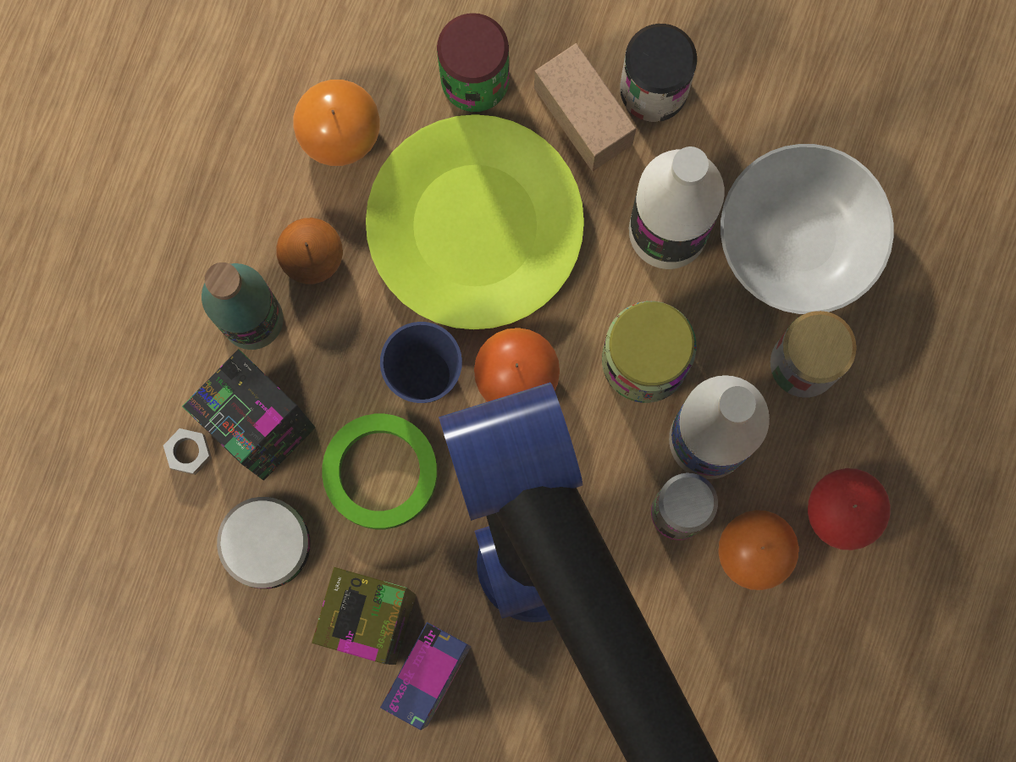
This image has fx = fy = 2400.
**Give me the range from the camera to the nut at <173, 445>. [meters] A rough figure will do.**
~2.3 m

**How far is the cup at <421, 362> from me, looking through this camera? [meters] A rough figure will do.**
~2.3 m

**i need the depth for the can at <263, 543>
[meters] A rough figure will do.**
~2.2 m

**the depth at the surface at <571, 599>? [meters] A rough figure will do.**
~1.8 m

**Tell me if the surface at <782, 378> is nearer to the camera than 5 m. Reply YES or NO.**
YES

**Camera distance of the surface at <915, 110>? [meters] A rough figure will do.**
~2.3 m

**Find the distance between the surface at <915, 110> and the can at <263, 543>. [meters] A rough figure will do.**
~0.7 m

